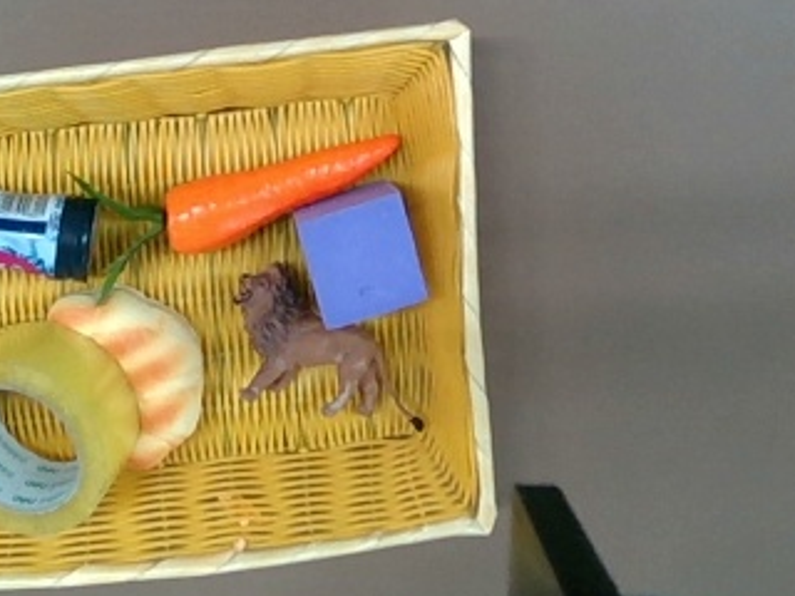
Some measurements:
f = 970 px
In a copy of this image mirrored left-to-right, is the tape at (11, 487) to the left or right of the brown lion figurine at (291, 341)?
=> right
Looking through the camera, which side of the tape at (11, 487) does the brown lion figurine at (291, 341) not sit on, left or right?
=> left
